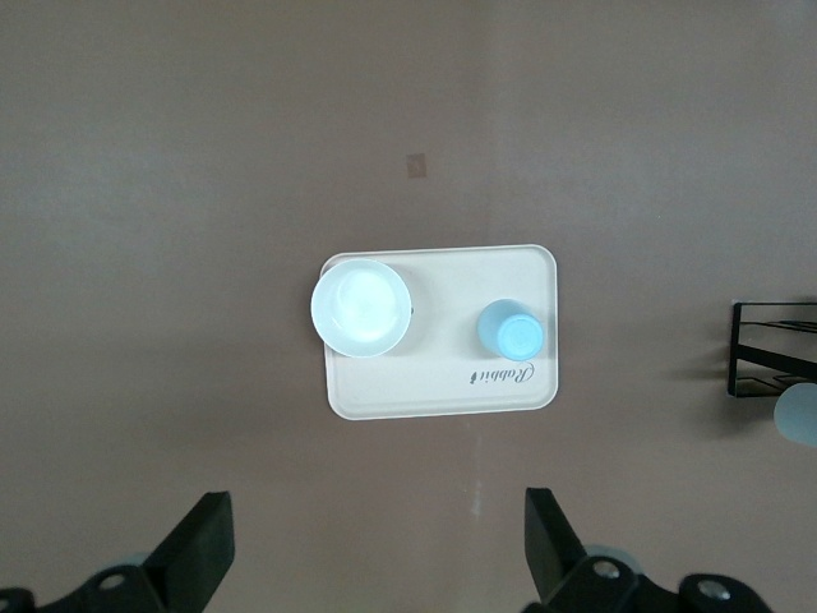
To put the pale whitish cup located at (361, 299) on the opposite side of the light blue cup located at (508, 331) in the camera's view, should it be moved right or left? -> Right.
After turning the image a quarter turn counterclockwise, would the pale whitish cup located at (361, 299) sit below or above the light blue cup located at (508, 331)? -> Below.
